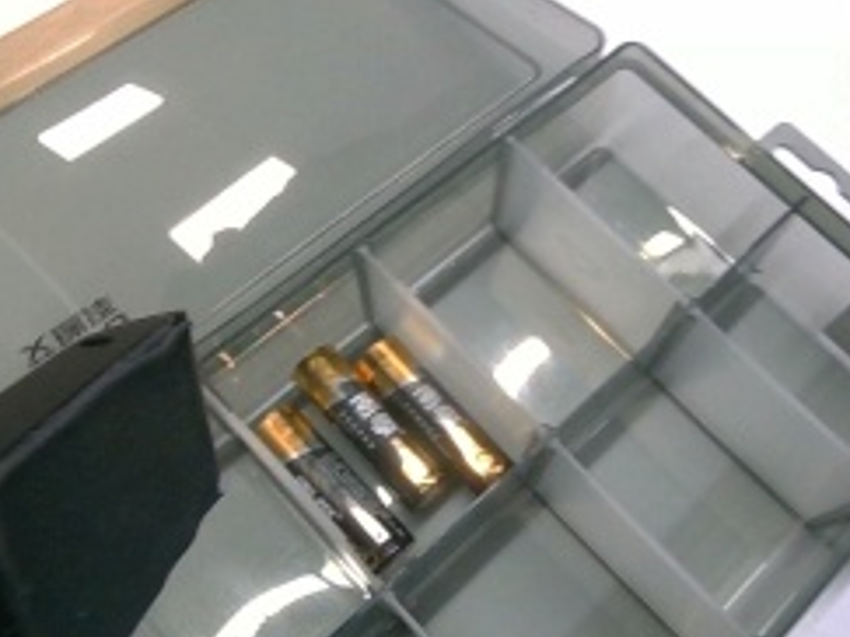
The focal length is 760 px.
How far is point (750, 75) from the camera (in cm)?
26.0
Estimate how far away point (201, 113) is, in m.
0.232
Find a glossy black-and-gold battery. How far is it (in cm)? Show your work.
Position in the image: (404, 460)
Opposite edges: (304, 360), (440, 496)
Apparent span = √((440 − 304)² + (496 − 360)²) = 192 px
True span ≈ 5.0 cm
Depth = focal length × true span / apparent span = 760 × 5.0 / 192 = 19.8 cm
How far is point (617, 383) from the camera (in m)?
0.192
